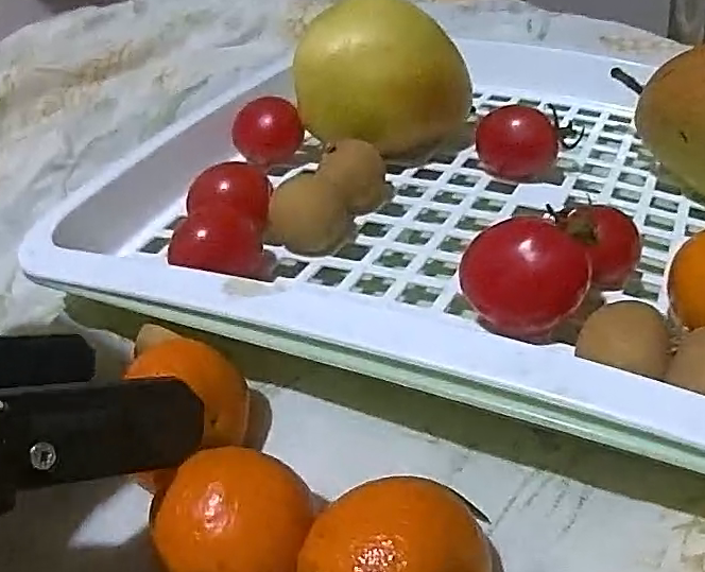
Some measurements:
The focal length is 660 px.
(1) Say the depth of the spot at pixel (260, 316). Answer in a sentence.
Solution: I'd say 15.8 cm.
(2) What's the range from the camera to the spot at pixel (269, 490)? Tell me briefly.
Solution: 12.4 cm or so.
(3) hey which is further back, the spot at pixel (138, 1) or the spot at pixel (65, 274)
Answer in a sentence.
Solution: The spot at pixel (138, 1) is more distant.
